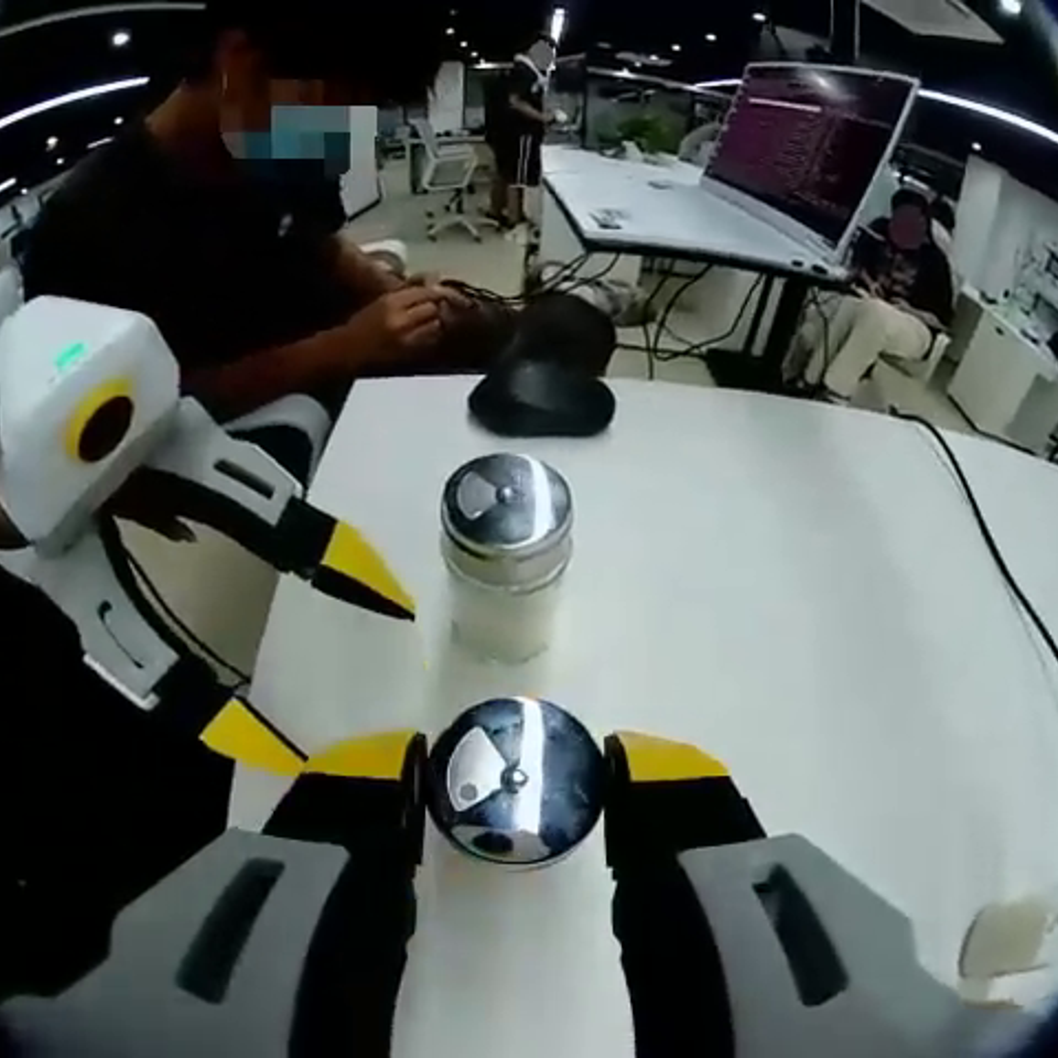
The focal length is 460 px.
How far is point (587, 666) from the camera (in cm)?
20.6
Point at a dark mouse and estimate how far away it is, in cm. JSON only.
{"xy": [527, 397], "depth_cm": 30.6}
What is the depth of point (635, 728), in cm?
18.7
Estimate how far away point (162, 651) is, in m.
0.120
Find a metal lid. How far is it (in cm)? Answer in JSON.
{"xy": [516, 765], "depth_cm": 10.3}
